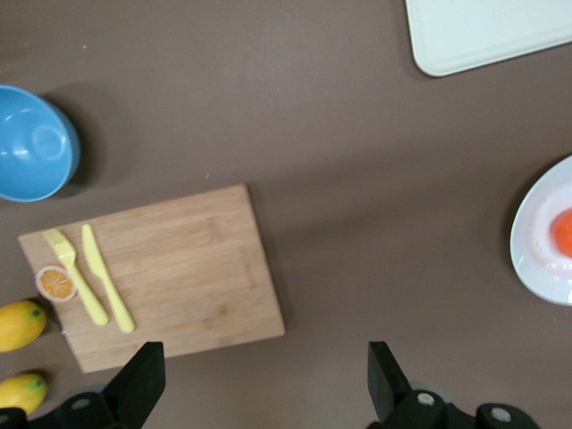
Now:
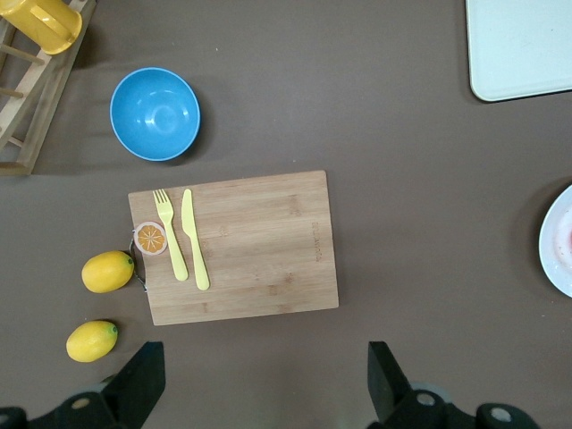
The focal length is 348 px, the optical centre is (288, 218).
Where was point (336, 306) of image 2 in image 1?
[282, 333]
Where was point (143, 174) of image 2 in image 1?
[32, 211]
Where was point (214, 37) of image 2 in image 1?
[77, 30]
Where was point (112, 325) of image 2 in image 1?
[36, 379]
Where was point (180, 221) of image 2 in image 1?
[85, 261]
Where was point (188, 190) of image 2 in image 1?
[87, 226]
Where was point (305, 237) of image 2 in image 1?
[233, 263]
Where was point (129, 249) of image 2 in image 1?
[37, 296]
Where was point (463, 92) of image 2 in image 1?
[405, 67]
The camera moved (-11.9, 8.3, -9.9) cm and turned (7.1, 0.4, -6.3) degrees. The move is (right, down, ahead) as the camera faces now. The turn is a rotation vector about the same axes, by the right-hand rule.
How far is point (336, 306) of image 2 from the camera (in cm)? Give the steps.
In image 1: (282, 333)
Lens distortion: small
Corrected for the turn = (282, 333) rotated by (-7.1, -0.4, 6.3) degrees = (264, 382)
Parallax in y = 382 - 306 = 76 px
Pixels from centre = 382 - 218 = 164 px
Depth = (focal length × move down - pixels from centre × move ahead) / parallax = (348 × 8.3 - 164 × (-9.9)) / 76 = (2888.4 - (-1623.6)) / 76 = 4512 / 76 = 59.4 cm
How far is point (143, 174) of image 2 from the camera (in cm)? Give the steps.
In image 1: (32, 211)
Lens distortion: small
Corrected for the turn = (32, 211) rotated by (-7.1, -0.4, 6.3) degrees = (28, 226)
Parallax in x = 28 - 143 = -115 px
Pixels from centre = 28 - 288 = -260 px
Depth = (focal length × move right - pixels from centre × move ahead) / parallax = (348 × (-11.9) - (-260) × (-9.9)) / (-115) = (-4141.2 - 2574) / (-115) = -6715.2 / (-115) = 58.4 cm
